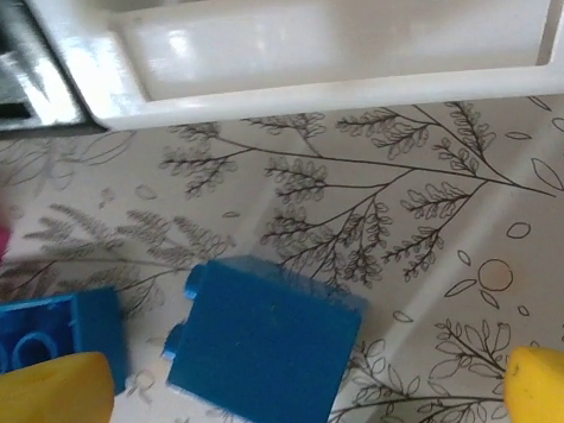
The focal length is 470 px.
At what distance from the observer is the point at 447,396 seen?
12.6cm

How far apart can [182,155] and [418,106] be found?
7.4 centimetres

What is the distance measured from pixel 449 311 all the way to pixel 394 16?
0.261ft

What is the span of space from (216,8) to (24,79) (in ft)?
0.171

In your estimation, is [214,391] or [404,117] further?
[404,117]

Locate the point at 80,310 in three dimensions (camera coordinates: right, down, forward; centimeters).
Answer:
(-5.4, 2.7, 12.8)

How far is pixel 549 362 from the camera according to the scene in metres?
0.080

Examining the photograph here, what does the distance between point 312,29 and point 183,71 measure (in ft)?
0.103

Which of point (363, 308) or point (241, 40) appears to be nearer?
point (241, 40)

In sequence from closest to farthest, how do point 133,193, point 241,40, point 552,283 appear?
point 241,40, point 552,283, point 133,193

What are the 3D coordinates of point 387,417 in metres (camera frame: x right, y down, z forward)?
(0.030, 0.058, 0.129)

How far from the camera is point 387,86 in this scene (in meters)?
0.104

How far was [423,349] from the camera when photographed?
12.8cm

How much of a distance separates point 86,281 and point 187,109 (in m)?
0.073

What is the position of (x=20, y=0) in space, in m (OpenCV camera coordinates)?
(-0.055, -0.044, 0.097)

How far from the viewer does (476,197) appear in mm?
127

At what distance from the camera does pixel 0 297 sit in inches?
6.25

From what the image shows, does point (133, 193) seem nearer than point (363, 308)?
No

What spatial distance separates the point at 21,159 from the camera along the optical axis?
0.525 feet

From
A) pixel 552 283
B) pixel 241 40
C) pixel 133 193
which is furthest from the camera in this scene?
pixel 133 193

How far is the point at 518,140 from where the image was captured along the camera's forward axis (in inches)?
4.93

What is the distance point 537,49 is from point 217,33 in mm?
69

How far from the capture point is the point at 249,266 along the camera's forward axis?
0.400 feet
